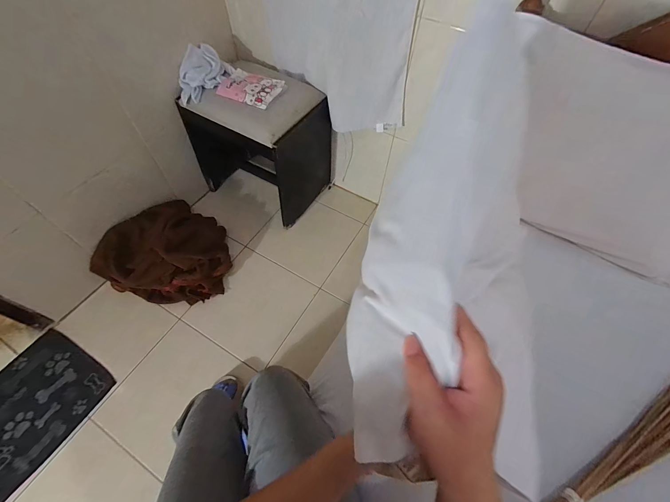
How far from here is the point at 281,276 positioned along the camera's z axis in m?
1.280

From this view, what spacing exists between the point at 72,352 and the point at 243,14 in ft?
4.523

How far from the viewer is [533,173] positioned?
73.1cm

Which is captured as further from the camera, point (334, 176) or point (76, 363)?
point (334, 176)

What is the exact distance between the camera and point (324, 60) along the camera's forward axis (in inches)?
41.47

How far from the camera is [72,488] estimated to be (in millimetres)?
906

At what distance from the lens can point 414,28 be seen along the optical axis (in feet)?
2.891

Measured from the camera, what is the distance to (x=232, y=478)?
1.893 ft

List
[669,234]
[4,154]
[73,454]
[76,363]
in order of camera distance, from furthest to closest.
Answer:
[76,363] > [73,454] > [4,154] > [669,234]

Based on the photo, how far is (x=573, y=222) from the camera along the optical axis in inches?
28.72

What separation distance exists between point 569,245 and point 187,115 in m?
1.329

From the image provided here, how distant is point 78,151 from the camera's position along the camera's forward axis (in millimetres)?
996

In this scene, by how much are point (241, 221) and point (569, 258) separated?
4.005 feet

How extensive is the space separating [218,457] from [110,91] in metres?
1.130

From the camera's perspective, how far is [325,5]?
0.896m

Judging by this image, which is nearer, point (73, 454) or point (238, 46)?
point (73, 454)

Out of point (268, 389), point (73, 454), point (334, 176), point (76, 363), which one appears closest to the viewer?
point (268, 389)

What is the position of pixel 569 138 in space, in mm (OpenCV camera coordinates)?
(521, -249, 683)

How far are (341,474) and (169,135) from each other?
137.9 centimetres

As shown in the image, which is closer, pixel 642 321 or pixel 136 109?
pixel 642 321

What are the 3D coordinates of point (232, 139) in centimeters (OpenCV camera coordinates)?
(-47.1, -51.4, 141.8)

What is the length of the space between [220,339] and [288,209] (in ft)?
1.927

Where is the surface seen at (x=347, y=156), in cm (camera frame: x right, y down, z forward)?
(5.5, -42.4, 138.0)
